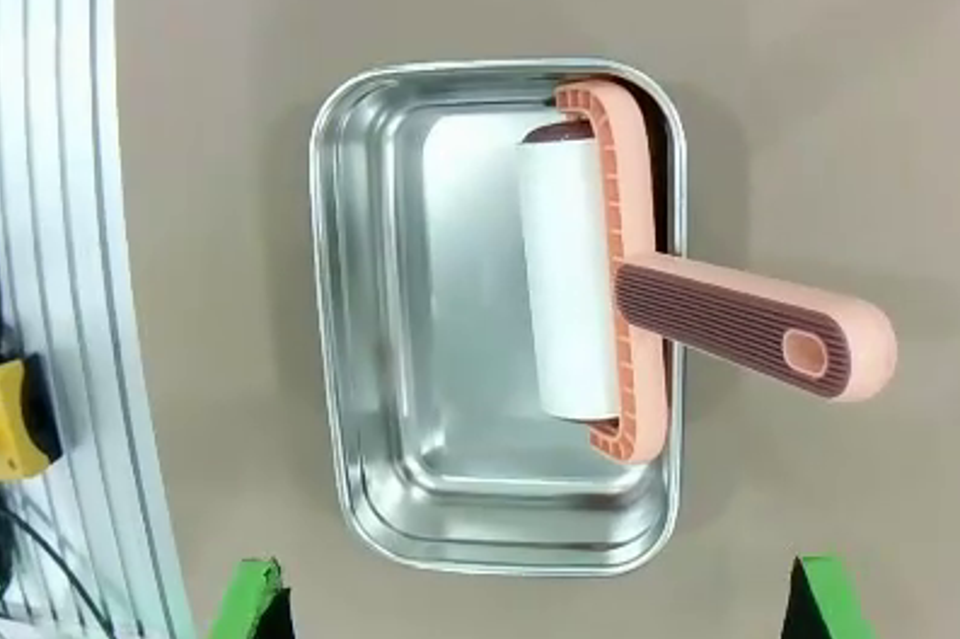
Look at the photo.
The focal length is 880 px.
Query: Judging by the image, how wide do you think the salmon handle is?
Result: I'd estimate 24 mm.
Query: Identify whichever of the cleaning roller and the steel tin lies farther from the camera.
Result: The steel tin is the farther one.
Query: How far does the salmon handle lie from the point of view of this shot?
Result: About 220 mm.
